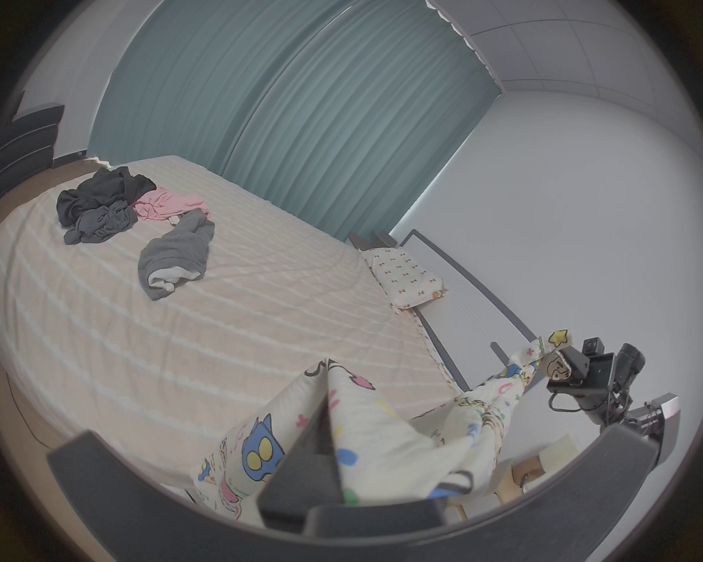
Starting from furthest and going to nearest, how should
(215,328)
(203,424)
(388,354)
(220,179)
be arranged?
(220,179)
(388,354)
(215,328)
(203,424)

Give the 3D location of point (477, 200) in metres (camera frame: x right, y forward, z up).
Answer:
(0.968, 1.210, 0.612)

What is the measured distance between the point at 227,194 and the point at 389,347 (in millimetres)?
1165

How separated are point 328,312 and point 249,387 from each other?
0.40 metres

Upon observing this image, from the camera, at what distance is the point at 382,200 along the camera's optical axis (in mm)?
1774

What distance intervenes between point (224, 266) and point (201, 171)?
0.98 metres

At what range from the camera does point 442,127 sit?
4.604ft

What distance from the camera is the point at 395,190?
1732 millimetres

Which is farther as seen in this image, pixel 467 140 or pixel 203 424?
pixel 467 140

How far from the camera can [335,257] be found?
1.17 m

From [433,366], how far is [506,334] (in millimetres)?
415

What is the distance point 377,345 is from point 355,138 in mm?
1599

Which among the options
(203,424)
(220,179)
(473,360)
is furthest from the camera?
(220,179)

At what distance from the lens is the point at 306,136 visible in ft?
4.18

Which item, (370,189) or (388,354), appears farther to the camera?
(370,189)

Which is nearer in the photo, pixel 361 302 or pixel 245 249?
pixel 245 249

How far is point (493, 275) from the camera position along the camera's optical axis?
95.5cm

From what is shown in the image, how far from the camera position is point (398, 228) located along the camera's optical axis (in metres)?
1.89

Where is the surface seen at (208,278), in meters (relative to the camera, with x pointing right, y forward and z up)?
(-0.389, 0.444, 0.005)

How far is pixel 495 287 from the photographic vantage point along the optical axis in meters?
0.92

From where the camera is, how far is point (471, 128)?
55.95 inches

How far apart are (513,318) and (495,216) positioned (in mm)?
707

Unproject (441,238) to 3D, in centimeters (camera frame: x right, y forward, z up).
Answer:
(71.9, 138.9, 33.6)
